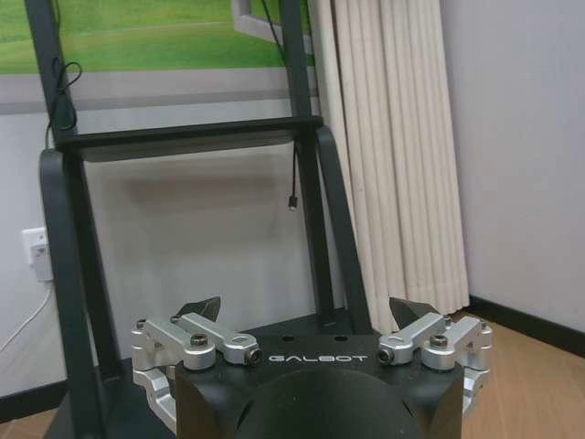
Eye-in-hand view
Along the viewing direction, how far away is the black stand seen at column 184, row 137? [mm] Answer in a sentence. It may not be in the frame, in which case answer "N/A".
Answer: The camera sees the black stand seen at column 184, row 137 at a depth of 632 mm.
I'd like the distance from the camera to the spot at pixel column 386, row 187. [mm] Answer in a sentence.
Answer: The spot at pixel column 386, row 187 appears at a camera distance of 945 mm.
